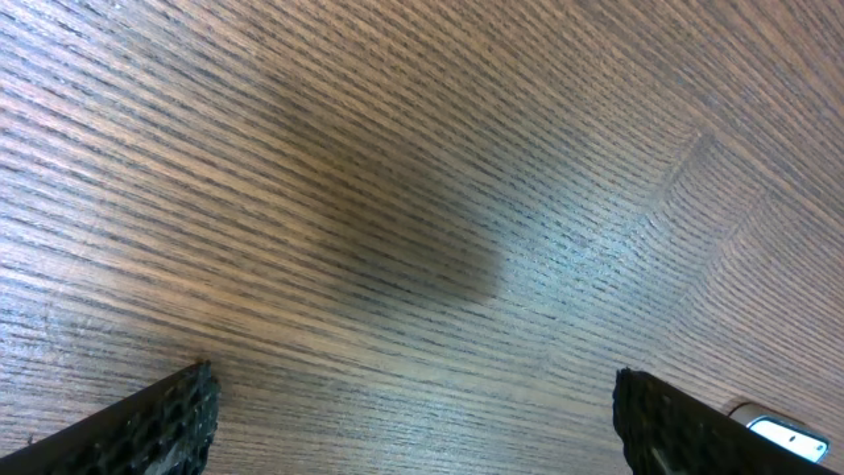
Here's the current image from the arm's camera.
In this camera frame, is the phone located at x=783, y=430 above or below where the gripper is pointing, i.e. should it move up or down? down
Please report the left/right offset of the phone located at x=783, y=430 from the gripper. right by 15.2 cm
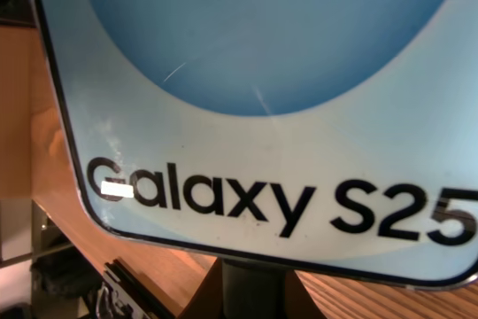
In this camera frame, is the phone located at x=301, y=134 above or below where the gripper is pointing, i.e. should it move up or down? up
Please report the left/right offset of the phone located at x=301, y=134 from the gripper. right by 0.7 cm
